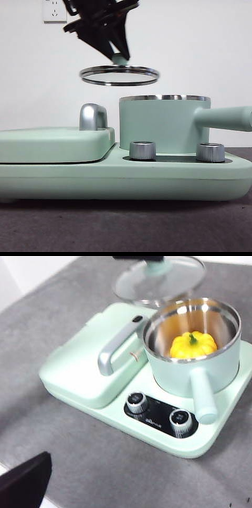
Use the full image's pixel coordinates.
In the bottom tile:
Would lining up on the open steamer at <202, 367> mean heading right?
Yep
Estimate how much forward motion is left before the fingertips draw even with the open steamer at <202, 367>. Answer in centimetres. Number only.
30.1
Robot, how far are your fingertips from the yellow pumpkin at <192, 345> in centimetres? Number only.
37.3
